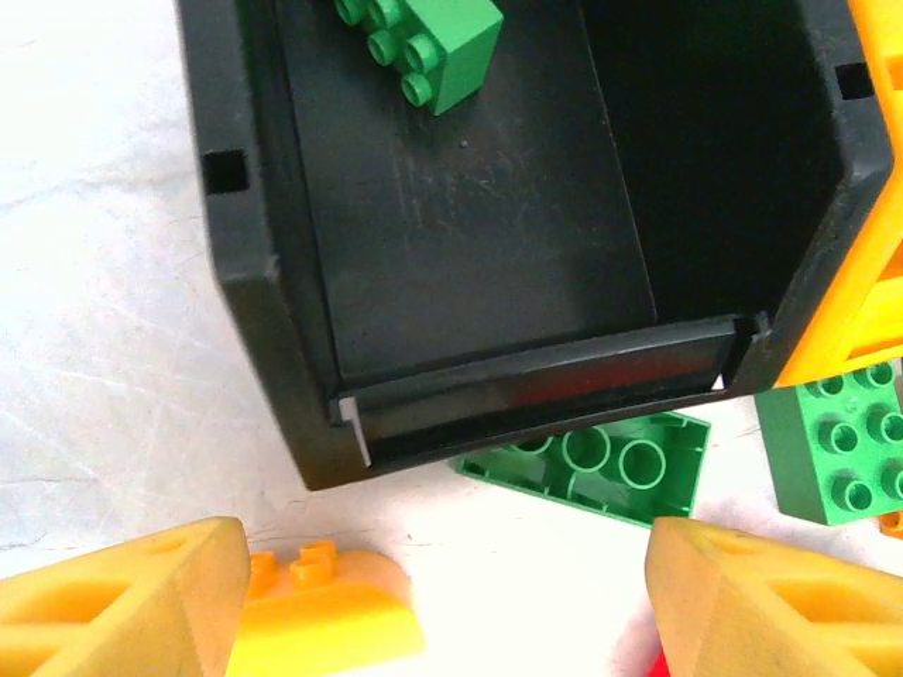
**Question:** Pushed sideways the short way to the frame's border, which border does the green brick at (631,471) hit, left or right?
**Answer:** right

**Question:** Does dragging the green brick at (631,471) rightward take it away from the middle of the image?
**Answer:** yes

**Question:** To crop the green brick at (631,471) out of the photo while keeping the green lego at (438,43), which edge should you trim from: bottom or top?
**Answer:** bottom

